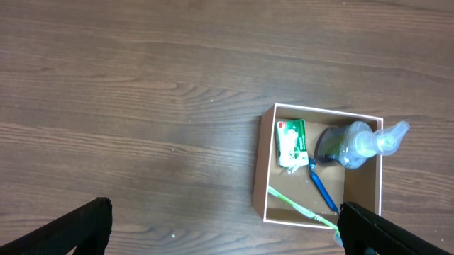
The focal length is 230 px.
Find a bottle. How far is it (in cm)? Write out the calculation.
Position in the image: (349, 144)
Endpoints: (362, 122), (362, 164)
Span in the image = 164 - 122 = 42 px
Real span ≈ 6.9 cm
Depth = focal length · real span / span in the image = 230 · 6.9 / 42 = 37.8 cm
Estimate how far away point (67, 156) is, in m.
0.438
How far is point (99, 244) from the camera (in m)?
0.086
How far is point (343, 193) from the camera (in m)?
0.461
